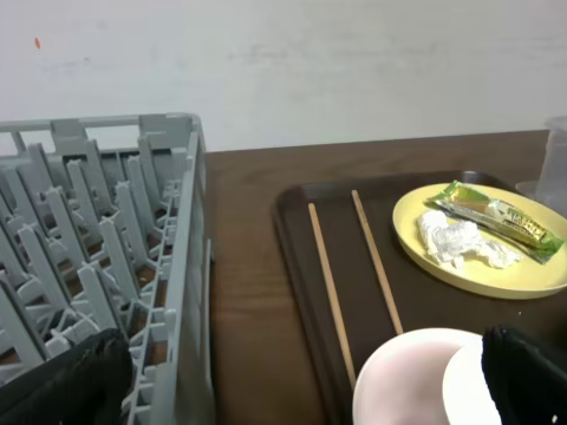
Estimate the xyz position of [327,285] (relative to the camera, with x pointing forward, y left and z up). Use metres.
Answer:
(0.340, -0.040, -0.065)

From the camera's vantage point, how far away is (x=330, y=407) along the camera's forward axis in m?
0.245

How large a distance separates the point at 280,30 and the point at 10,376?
49.0cm

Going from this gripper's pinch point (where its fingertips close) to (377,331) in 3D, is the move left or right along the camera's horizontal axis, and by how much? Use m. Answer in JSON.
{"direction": "right", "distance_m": 0.070}

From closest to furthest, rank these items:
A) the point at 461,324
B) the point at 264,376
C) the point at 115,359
the point at 115,359 → the point at 264,376 → the point at 461,324

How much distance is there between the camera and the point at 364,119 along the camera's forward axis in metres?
0.618

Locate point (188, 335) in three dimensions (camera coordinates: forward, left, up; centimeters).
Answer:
(19.5, 4.8, -6.2)

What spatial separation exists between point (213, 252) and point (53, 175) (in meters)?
0.211

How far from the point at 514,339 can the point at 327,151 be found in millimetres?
534

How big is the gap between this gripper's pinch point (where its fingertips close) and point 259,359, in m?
0.200

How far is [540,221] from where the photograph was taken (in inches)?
15.73

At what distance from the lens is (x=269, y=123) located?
1.981ft

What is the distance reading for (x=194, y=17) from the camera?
1.694 feet

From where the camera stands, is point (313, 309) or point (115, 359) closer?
point (115, 359)

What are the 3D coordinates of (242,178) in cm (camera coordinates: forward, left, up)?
(52.7, 5.5, 4.6)

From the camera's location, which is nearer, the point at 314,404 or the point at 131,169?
the point at 314,404

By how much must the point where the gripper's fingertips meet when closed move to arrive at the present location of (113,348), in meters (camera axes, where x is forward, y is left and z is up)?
(-0.003, 0.044, 0.002)

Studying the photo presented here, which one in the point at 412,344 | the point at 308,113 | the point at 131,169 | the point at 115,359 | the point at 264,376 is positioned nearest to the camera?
the point at 115,359

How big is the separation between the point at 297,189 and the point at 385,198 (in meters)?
0.110

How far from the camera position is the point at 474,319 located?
0.993ft

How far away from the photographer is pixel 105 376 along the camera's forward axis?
8.8 cm

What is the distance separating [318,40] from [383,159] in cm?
19.7

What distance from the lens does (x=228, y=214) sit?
17.75 inches

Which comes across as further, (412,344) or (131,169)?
(131,169)

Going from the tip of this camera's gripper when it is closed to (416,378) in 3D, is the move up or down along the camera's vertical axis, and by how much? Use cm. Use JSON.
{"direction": "down", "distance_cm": 6.8}

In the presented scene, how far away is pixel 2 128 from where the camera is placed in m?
0.441

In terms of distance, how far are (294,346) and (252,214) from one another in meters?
0.194
